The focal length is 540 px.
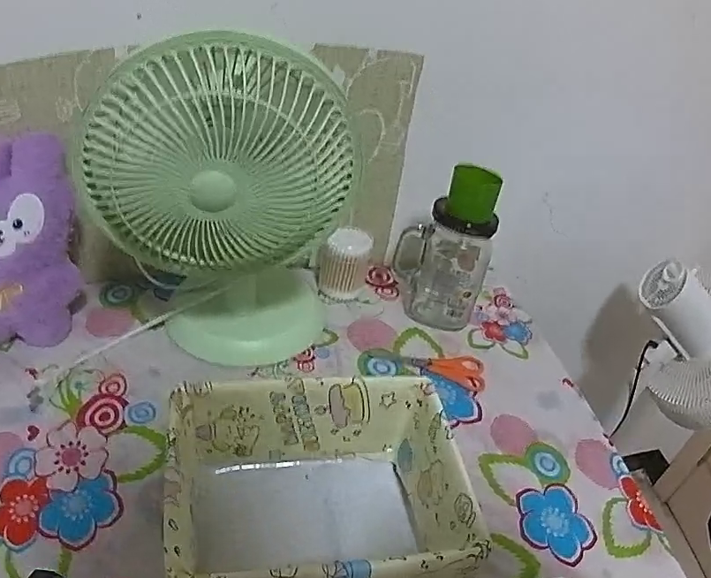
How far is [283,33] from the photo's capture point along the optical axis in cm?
52.4

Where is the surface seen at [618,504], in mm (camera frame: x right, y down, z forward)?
(264, 193, 457)

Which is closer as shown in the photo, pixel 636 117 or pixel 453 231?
pixel 453 231

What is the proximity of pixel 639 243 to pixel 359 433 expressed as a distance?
0.687m

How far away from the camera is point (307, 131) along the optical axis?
1.190ft

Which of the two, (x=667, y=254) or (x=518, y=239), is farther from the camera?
(x=667, y=254)

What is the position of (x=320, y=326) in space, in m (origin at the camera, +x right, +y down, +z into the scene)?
(-0.038, 0.041, 0.590)

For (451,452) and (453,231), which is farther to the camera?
(453,231)

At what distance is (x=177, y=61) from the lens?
0.327 m

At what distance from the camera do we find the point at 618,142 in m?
0.721

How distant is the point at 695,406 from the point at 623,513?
39.4 cm

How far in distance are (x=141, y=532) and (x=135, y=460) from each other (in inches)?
2.81

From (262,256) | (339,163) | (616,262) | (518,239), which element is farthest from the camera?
(616,262)

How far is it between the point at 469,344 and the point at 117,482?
407 mm

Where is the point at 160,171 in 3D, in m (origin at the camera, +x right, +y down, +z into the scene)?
(-0.132, -0.087, 0.359)

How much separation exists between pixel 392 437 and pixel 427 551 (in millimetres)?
101

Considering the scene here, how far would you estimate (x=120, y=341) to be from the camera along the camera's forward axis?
533 millimetres

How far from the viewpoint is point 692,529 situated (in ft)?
4.086

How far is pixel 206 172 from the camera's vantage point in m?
0.362

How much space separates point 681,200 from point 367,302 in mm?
612

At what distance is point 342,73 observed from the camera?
0.570 meters

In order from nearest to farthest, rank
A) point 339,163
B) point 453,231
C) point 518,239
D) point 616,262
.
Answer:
point 339,163
point 453,231
point 518,239
point 616,262

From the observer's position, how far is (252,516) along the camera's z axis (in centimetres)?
38.2
